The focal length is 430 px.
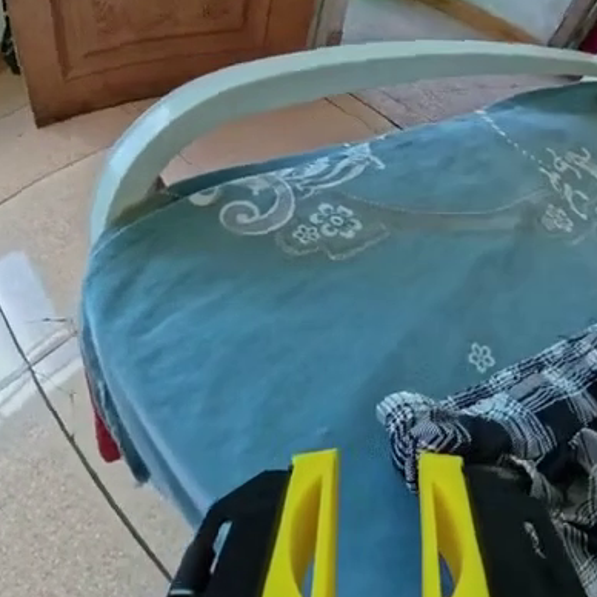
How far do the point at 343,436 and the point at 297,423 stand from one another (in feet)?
0.087

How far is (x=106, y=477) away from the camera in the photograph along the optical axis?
0.694 m

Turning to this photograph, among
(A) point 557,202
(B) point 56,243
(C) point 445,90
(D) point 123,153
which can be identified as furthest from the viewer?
(C) point 445,90

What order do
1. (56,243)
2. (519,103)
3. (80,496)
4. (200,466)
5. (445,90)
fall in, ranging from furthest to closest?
(445,90) > (56,243) > (80,496) > (519,103) > (200,466)

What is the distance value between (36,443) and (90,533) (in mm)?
205

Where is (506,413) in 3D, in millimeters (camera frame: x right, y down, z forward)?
(122, 61, 228)

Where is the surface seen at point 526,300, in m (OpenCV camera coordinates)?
(0.176, -0.008, 0.317)

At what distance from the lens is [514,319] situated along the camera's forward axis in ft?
0.993

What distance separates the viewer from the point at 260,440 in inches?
8.92

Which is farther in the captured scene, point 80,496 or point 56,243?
point 56,243

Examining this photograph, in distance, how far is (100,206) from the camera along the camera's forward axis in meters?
0.291

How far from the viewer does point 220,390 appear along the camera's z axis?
0.243 m

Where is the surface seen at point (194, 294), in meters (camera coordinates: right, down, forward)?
(-0.064, -0.005, 0.276)

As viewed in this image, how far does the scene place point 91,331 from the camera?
0.270 metres

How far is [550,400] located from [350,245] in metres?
0.173

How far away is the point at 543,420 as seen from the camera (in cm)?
22.9

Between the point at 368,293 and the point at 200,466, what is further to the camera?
the point at 368,293

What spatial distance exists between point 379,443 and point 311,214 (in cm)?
17.8

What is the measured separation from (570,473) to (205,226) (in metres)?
0.287

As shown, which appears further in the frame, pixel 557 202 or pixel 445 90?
pixel 445 90

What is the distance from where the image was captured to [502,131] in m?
0.469

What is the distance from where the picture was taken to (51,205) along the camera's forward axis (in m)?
1.084

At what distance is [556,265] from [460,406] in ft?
0.651
